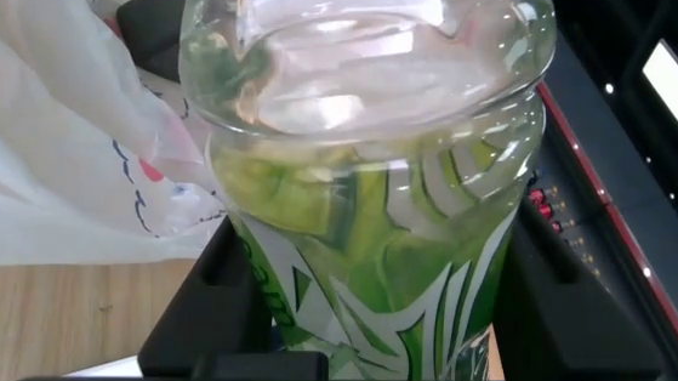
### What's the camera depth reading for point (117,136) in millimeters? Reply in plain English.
That's 182 millimeters.

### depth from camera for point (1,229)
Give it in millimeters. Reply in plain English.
Roughly 98 millimeters.

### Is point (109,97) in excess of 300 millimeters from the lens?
No.

